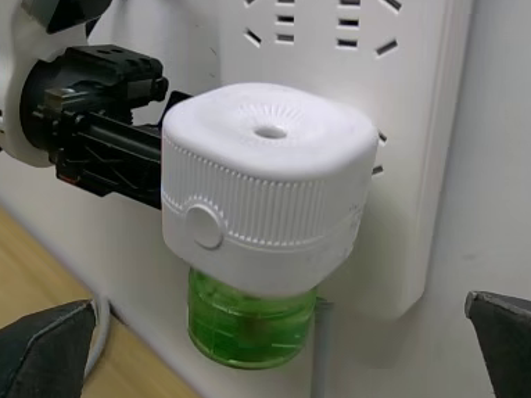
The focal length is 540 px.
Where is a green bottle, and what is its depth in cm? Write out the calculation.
Location: (243, 330)
Edges: (189, 314), (306, 334)
Size in the image = √((306 − 189)² + (334 − 314)²) = 119 px
True size ≈ 4.2 cm
Depth = focal length × true size ÷ size in the image = 540 × 4.2 ÷ 119 = 19.1 cm
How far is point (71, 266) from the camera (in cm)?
49.3
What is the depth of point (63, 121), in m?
0.212
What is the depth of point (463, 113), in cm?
18.3
